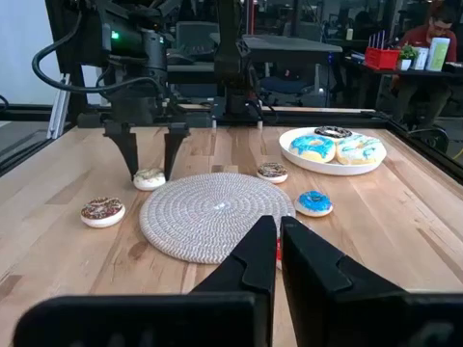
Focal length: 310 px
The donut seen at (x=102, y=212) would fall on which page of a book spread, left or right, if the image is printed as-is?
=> left
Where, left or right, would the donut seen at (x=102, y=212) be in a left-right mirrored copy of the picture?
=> right
